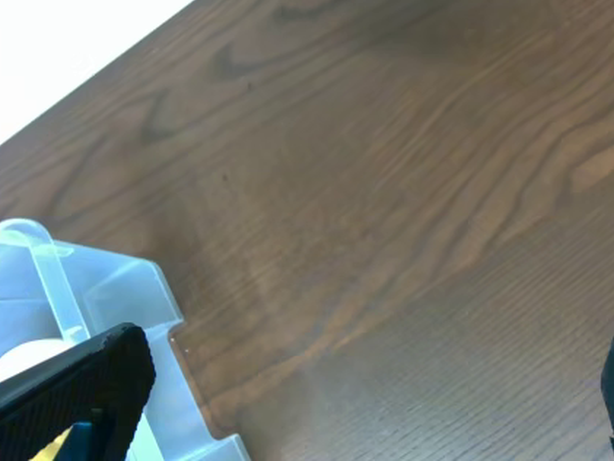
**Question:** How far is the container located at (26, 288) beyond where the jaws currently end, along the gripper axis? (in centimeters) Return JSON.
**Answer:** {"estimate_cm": 22.9}

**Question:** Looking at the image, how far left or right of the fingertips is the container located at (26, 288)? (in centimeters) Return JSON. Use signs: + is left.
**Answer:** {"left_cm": 27.0}

